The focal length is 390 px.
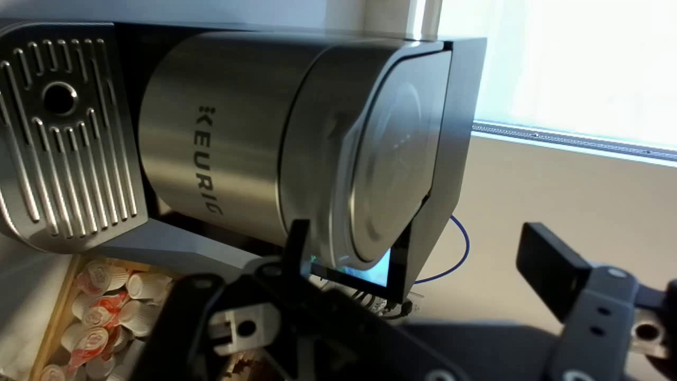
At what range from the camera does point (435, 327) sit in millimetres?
95

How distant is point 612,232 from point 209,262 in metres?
0.786

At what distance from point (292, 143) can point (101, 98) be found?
0.896 feet

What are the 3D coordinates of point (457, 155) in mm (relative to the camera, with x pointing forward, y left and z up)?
(405, -121, 38)

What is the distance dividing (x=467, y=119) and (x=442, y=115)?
0.442 feet

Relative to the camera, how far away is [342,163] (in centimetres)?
16.0

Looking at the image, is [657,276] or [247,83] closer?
[247,83]

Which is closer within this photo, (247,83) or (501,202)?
(247,83)

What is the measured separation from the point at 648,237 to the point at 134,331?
91.5cm

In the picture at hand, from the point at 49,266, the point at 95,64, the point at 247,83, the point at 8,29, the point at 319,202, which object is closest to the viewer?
the point at 319,202

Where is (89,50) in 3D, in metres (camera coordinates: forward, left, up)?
(0.333, 0.216, 0.121)

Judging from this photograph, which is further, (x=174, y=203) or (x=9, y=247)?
(x=9, y=247)

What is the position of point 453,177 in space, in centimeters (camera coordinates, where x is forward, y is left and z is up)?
(40.3, -11.6, 1.5)

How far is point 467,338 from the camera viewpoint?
9.0 cm

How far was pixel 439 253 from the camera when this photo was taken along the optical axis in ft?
3.099

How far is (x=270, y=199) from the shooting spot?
0.183 meters

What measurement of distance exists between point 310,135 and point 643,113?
3.023 feet

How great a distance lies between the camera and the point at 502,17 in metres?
0.858

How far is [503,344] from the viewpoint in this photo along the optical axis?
89mm

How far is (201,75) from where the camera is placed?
0.198 meters

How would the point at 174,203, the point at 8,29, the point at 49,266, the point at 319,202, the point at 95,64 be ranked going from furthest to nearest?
1. the point at 49,266
2. the point at 95,64
3. the point at 8,29
4. the point at 174,203
5. the point at 319,202

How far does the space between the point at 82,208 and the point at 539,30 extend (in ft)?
2.947

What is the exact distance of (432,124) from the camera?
271mm
